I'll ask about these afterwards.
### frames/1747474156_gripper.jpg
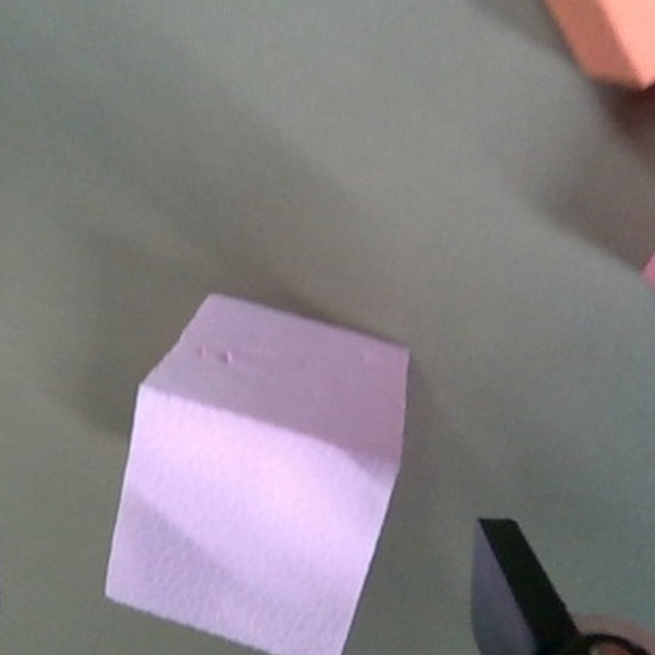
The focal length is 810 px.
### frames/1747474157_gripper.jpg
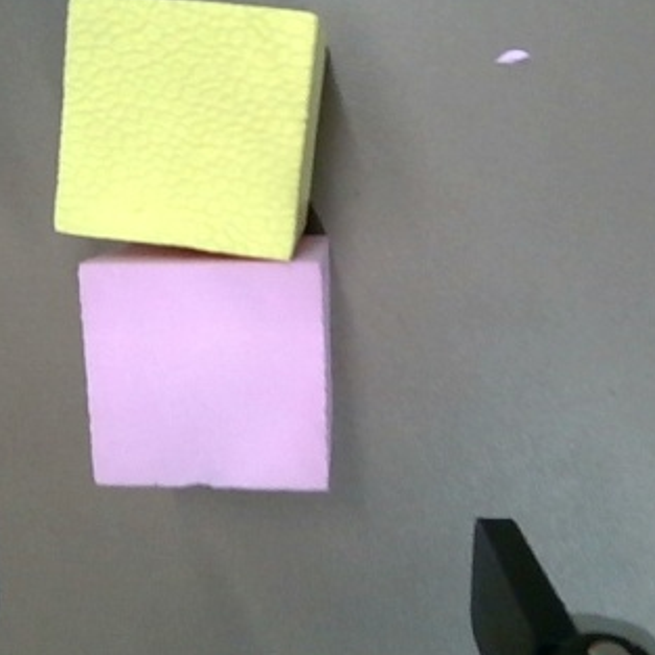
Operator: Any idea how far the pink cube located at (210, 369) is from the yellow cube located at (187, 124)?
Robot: 62 millimeters
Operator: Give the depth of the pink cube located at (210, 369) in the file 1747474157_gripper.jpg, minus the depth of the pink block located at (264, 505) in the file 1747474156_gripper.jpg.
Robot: 28 millimeters
